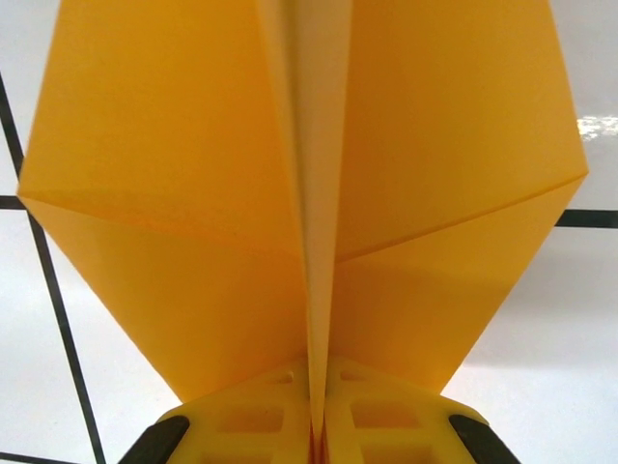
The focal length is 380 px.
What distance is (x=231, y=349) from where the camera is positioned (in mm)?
82

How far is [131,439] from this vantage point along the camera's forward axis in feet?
0.423

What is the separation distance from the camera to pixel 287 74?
67 mm

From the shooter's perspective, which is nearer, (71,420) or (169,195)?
(169,195)

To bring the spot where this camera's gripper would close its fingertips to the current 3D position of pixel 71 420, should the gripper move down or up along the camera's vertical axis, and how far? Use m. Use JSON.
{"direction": "down", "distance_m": 0.030}

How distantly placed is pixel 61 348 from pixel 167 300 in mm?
71

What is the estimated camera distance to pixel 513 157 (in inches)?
2.78

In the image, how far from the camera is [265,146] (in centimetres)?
7.0

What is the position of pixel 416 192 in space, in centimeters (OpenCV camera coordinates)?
(2.0, -0.8, 7.1)

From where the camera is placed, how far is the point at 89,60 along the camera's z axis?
0.217 feet

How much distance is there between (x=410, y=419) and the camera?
0.210 feet

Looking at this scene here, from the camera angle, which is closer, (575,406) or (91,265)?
(91,265)

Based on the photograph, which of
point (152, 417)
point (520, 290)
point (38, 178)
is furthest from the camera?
point (152, 417)

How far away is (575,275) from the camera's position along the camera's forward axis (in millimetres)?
86

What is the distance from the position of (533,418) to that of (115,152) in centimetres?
11.8

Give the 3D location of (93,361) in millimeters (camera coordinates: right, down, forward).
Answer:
(-68, 40, 120)

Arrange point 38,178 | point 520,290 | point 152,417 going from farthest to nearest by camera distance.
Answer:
point 152,417, point 520,290, point 38,178

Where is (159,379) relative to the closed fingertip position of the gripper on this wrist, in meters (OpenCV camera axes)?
(-0.048, 0.010, 0.025)

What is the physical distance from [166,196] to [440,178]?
0.167ft

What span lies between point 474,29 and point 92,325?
124 millimetres

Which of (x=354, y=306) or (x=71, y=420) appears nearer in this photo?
(x=354, y=306)

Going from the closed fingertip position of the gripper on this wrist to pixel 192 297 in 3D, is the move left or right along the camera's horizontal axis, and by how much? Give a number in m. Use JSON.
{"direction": "left", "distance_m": 0.025}

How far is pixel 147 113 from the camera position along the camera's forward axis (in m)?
0.068

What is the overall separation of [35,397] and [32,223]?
0.217ft

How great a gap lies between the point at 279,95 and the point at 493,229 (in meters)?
0.048

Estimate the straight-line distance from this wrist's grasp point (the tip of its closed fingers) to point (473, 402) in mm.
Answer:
44

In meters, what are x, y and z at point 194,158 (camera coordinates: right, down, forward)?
(-0.021, -0.014, 0.070)
